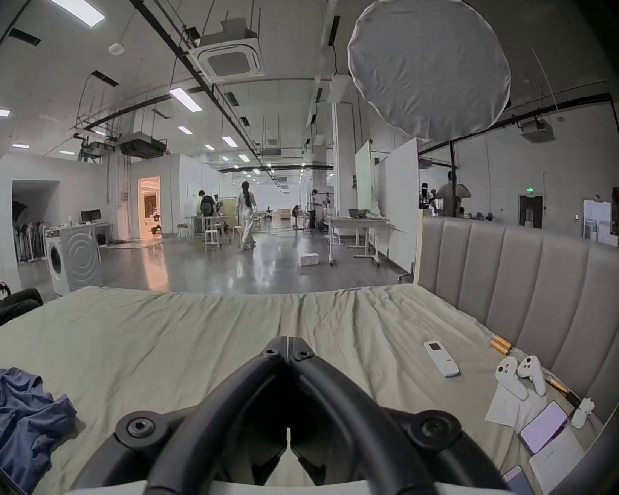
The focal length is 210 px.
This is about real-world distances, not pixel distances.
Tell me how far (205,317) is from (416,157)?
269.3 centimetres

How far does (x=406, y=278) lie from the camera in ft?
8.570

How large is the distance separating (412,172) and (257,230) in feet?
17.743

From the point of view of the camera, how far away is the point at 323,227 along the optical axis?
23.962 feet

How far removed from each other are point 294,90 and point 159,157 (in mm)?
5096

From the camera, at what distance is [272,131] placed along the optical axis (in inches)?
289.79

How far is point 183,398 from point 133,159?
8798 mm

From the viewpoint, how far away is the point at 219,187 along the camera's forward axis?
23.340 feet

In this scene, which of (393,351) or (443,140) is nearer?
(393,351)

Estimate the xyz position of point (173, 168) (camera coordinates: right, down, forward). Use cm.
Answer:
(-451.8, -270.3, 587.3)

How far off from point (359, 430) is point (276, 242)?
545.2 cm

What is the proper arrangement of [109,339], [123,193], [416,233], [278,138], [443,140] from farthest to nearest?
[278,138], [123,193], [416,233], [443,140], [109,339]

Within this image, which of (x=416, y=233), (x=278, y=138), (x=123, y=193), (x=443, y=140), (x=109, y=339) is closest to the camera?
(x=109, y=339)

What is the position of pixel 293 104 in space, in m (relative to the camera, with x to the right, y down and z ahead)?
(-0.434, -4.798, 6.158)

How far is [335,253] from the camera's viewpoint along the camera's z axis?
4.268 metres

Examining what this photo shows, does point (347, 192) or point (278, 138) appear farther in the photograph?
point (278, 138)

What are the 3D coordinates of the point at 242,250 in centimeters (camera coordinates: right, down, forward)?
(-142.9, 7.3, 444.0)

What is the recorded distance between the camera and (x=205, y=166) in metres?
6.985

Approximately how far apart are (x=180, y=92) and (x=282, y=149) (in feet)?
15.810

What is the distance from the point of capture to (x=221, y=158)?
284.10 inches

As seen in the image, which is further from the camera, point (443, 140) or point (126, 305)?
point (443, 140)

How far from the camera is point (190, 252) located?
13.964ft

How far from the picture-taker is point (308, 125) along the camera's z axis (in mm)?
6782
